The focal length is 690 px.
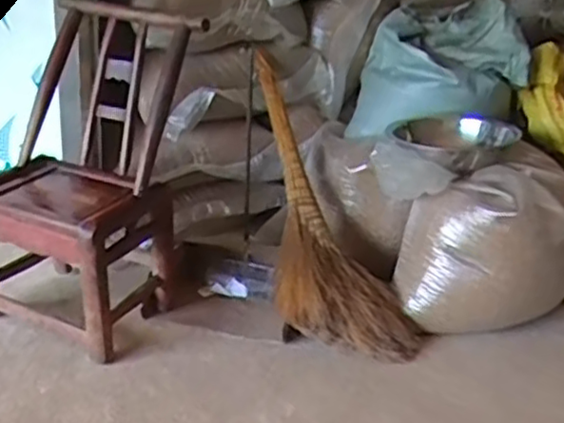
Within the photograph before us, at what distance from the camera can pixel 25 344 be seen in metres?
1.393

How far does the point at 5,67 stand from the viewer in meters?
1.765

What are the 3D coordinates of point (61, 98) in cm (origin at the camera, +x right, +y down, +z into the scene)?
(-51.0, -26.2, 159.3)

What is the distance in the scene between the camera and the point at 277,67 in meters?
1.699

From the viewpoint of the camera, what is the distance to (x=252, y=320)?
1503mm

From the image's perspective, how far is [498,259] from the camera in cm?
140.0

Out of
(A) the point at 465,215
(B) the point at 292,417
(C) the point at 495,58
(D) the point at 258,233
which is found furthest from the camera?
(D) the point at 258,233

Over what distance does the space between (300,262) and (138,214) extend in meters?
0.341

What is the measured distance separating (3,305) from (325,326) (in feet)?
2.219

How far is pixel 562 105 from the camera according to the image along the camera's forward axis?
163.5cm

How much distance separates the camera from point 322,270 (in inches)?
56.34

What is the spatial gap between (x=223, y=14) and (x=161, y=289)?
63.6 cm

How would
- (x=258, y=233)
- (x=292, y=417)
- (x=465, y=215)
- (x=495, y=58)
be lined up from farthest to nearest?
(x=258, y=233) > (x=495, y=58) > (x=465, y=215) > (x=292, y=417)

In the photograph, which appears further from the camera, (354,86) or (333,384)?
(354,86)

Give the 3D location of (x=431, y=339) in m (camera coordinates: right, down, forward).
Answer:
(0.324, 0.278, 1.504)

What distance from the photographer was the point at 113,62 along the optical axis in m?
1.390

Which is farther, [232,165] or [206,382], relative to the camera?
[232,165]

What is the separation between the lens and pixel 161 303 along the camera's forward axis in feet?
4.971

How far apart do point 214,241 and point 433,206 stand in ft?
1.668

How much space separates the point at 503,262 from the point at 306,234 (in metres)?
0.413

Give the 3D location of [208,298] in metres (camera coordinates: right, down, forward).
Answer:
(-0.168, 0.201, 1.592)

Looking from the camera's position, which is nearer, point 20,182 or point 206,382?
point 206,382

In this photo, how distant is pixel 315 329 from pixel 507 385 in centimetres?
39.7
